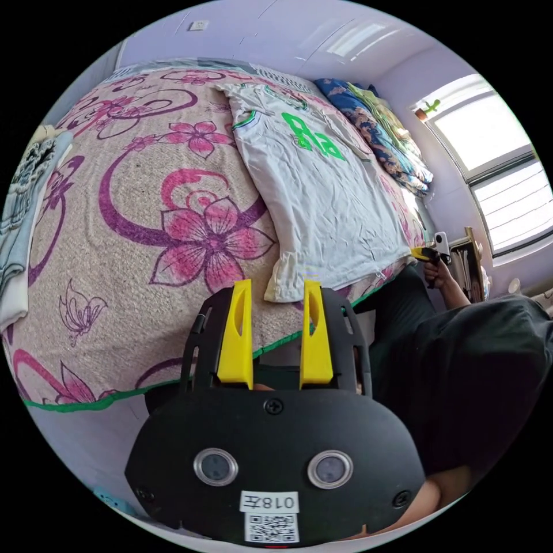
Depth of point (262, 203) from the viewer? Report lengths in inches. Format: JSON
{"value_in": 8.3}
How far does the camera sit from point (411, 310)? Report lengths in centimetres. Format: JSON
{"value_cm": 37.5}
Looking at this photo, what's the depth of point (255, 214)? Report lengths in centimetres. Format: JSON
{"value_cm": 19.8}
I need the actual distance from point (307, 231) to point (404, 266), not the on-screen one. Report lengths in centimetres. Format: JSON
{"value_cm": 48.3}
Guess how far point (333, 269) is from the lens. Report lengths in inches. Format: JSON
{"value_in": 9.9}
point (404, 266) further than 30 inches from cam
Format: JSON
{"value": false}
